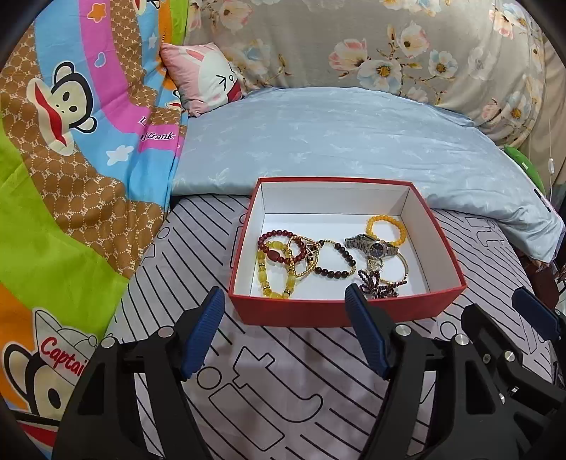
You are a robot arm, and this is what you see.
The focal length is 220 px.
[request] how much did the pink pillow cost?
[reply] Can't tell from the photo.
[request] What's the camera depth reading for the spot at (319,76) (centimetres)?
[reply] About 83.3 cm
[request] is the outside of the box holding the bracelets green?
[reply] No, the outside of that box is red.
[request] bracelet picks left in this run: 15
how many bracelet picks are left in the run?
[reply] There are 15 bracelet picks left.
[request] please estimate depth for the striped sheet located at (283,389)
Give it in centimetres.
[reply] About 16.2 cm
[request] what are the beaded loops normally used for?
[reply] They're normally worn around the wrist as jewellery.
